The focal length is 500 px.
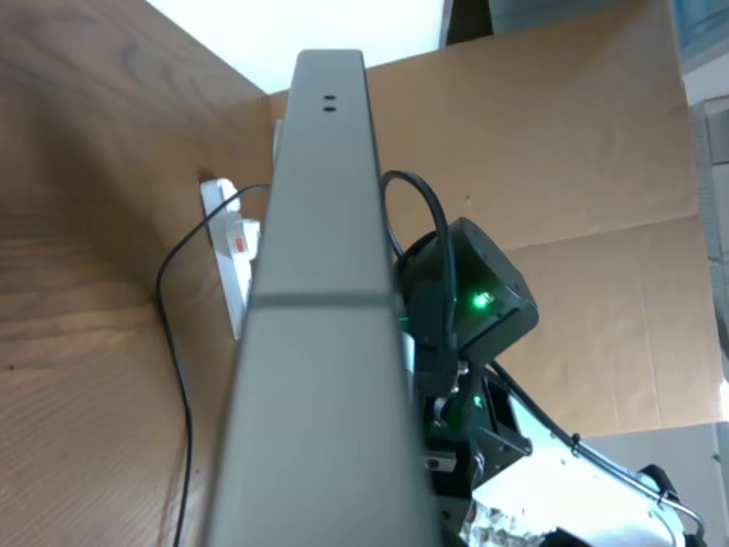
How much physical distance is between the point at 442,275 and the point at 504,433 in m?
0.119

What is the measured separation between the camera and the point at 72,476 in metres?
0.324

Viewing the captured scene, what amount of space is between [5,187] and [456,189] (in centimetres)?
79.4

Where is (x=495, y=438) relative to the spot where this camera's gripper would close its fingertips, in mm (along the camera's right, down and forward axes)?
(82, 64, 198)

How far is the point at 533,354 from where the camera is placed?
40.11 inches

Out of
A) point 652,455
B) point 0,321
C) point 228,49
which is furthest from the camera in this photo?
point 652,455

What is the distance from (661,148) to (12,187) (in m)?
1.003

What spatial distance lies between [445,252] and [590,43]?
0.856 meters

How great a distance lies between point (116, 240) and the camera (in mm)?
421

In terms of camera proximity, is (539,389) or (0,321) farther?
(539,389)

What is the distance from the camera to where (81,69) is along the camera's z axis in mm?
413

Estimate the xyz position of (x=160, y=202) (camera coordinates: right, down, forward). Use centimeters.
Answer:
(-21.3, -7.4, 50.7)

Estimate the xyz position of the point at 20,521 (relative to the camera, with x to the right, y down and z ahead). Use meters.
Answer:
(-0.201, 0.145, 0.279)

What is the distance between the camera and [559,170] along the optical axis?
951mm

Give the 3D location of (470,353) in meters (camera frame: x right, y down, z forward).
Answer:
(0.058, 0.044, 0.274)

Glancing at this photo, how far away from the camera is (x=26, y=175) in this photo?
1.088 feet

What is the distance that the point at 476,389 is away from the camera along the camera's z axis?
28.9 cm

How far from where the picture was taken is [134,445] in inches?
15.54

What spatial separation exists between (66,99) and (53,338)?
194 mm

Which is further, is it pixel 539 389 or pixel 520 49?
pixel 539 389

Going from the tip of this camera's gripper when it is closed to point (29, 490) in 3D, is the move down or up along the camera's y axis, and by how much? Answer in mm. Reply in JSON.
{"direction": "down", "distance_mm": 97}

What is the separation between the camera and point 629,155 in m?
0.931

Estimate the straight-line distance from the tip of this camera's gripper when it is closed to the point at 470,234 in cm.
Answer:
19.8

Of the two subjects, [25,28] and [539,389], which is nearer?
[25,28]

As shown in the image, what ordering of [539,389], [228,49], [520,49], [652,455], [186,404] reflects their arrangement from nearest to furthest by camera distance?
[186,404] → [228,49] → [520,49] → [539,389] → [652,455]

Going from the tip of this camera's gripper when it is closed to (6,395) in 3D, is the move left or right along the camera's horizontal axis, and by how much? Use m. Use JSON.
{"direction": "left", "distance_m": 0.209}

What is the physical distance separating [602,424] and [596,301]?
259 millimetres
